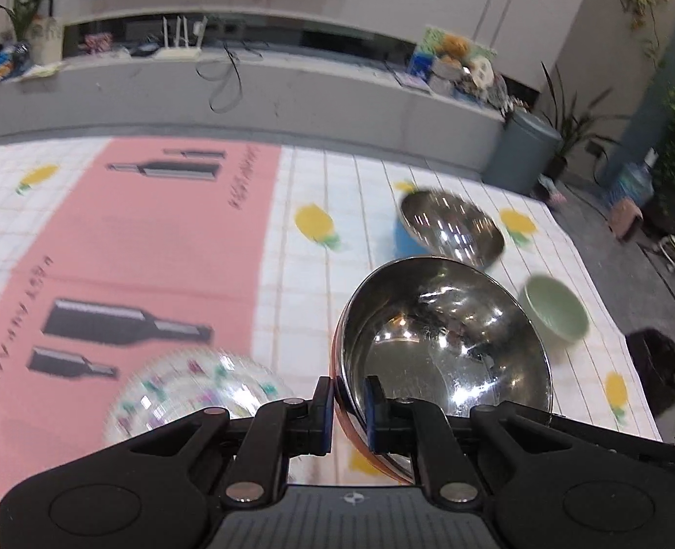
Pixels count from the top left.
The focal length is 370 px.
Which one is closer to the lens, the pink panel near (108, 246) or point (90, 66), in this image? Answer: the pink panel near (108, 246)
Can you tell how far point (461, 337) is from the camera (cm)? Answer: approximately 19.8 centimeters
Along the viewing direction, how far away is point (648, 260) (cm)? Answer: approximately 161.0 centimeters
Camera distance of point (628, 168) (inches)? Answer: approximately 67.9 inches
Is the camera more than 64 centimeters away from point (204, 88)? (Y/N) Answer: Y
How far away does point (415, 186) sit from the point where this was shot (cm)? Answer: approximately 54.6 centimeters
